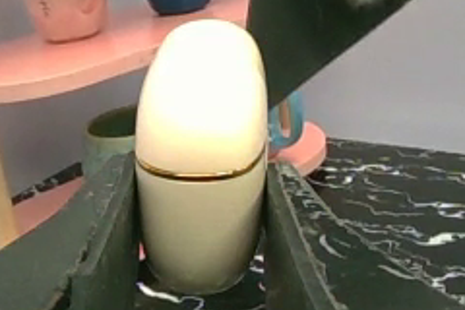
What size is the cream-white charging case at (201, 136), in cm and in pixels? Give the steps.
Physical size ≈ 4.9 cm
Opposite edges: (201, 22), (201, 293)
Apparent size = 293 - 22 = 271 px
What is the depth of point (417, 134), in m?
0.90
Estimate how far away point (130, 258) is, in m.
0.12
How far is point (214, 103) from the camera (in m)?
0.13
